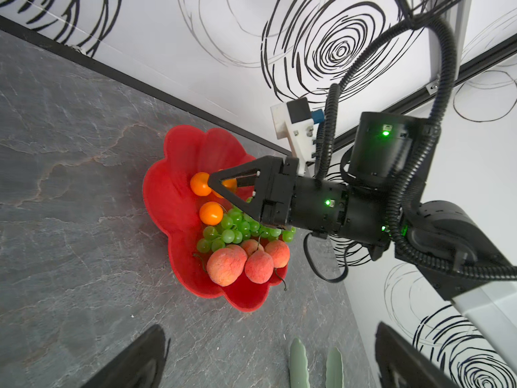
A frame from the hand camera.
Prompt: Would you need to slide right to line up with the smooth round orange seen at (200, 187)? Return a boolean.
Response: False

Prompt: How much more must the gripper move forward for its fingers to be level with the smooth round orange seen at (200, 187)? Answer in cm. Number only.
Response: 23.9

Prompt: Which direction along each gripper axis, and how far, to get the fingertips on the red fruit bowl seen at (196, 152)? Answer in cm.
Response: left 10.6, up 0.4 and forward 26.7

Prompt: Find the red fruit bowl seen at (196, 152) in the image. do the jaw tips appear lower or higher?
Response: Lower

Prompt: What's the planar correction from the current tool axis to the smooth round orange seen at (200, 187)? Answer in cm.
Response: left 9.8 and down 3.6

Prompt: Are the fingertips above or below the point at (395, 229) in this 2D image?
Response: Below

